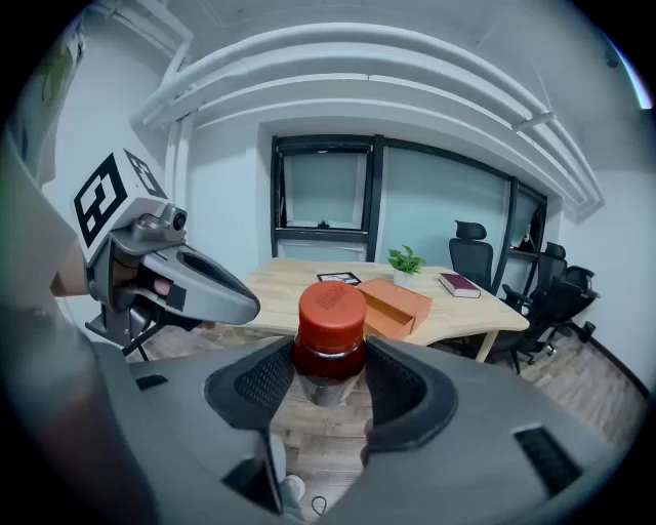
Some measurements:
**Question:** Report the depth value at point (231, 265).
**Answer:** About 1233 mm.

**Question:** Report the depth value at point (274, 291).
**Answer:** About 663 mm.

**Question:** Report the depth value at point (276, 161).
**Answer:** About 1236 mm.

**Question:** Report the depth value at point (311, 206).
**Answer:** About 1516 mm.

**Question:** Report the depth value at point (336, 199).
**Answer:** About 1468 mm.

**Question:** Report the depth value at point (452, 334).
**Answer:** About 409 mm.

